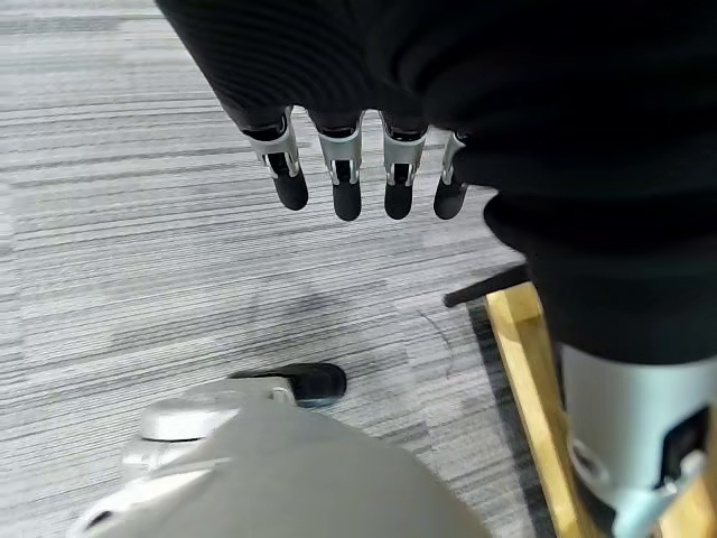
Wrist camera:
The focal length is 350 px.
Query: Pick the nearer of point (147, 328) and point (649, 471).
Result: point (649, 471)
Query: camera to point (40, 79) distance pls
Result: ~53.5 cm
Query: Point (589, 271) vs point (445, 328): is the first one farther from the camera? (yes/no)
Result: no
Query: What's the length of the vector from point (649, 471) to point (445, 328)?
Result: ~54.5 cm
